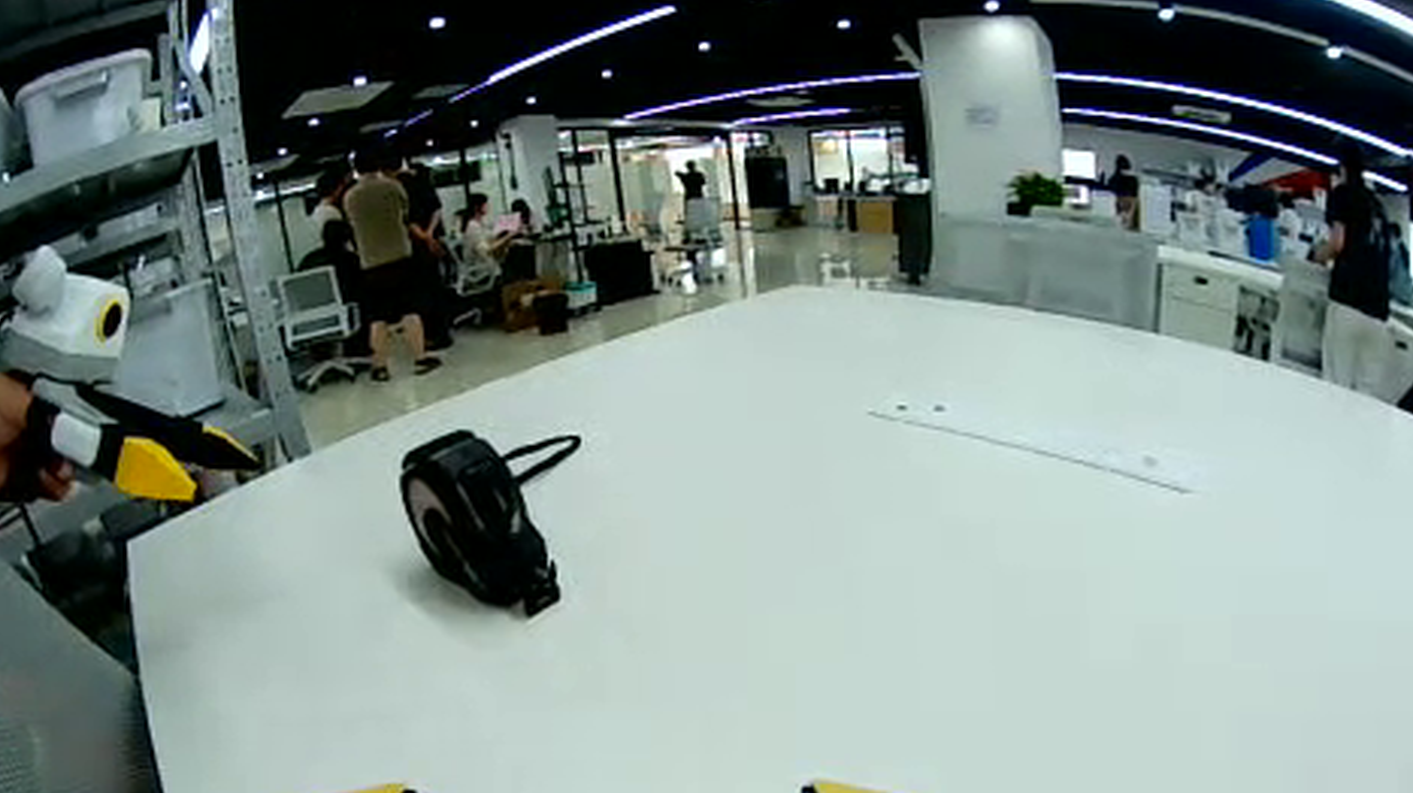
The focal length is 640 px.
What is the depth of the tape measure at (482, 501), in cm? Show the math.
True size ≈ 8.1 cm
Opposite edges: (472, 593), (489, 446)
Size in pixels = √((489 − 472)² + (593 − 446)²) = 148 px
Distance = focal length × true size / size in pixels = 640 × 8.1 / 148 = 35.0 cm
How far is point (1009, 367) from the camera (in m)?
0.603
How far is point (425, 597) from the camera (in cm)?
36.0
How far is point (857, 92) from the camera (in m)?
4.711
